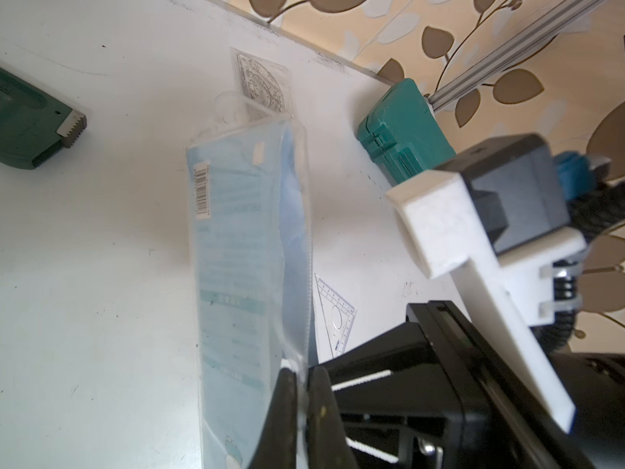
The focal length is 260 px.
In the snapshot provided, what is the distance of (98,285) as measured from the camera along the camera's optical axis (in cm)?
20.8

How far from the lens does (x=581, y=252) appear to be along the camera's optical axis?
106 mm

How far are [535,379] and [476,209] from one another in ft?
0.203

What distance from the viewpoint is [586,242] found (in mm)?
99

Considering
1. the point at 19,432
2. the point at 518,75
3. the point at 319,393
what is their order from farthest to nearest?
the point at 518,75
the point at 19,432
the point at 319,393

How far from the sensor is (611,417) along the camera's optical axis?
105 mm

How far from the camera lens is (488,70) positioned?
0.638 meters

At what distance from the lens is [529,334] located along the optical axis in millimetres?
95

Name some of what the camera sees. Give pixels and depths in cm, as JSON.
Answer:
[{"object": "protractor", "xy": [261, 80], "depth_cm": 36.6}, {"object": "green pipe wrench", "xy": [9, 122], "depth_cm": 18.3}]

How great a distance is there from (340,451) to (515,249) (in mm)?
85

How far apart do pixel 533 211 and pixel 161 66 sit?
1.153 feet

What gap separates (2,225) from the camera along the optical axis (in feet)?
0.600

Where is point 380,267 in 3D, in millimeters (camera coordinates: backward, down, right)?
(-426, 51, 108)

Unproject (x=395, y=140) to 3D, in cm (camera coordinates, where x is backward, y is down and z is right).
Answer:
(-43.9, -14.6, 13.7)

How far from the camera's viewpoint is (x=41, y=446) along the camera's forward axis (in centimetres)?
17.1

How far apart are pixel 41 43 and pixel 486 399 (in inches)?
15.59

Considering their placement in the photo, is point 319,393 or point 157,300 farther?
point 157,300

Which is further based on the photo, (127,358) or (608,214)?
(127,358)
